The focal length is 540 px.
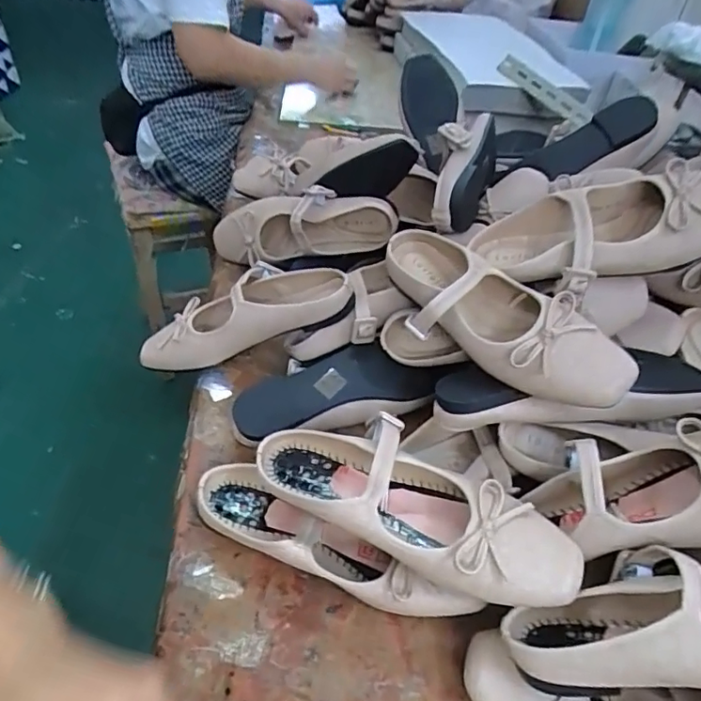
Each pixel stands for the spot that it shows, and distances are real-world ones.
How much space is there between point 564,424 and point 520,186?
0.967ft

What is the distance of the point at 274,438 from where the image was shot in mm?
448

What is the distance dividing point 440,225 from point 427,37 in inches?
37.90

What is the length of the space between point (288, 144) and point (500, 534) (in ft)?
2.850

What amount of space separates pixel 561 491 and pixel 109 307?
163.8 centimetres

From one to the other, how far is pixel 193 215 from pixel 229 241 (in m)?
0.557

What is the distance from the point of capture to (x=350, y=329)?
556mm

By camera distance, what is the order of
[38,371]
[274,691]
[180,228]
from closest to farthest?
1. [274,691]
2. [180,228]
3. [38,371]

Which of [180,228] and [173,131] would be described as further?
[180,228]

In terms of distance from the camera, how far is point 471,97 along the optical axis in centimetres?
100.7

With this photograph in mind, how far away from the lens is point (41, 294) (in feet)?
5.732

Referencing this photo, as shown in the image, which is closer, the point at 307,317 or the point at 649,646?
the point at 649,646

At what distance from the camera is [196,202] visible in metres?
1.195

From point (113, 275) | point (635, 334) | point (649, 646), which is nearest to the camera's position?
point (649, 646)

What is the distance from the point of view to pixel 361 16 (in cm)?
165.0

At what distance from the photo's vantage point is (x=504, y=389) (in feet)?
1.473

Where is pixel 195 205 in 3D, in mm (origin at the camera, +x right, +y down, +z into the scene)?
(-345, -324, 1198)

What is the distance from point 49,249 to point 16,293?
0.820ft

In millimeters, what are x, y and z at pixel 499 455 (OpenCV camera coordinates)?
(131, 93, 474)

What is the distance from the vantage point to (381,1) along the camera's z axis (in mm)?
1548

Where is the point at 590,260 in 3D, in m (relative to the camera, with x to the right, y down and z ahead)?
(0.201, -0.075, 0.449)

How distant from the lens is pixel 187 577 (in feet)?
1.398

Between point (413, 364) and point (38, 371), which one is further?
point (38, 371)
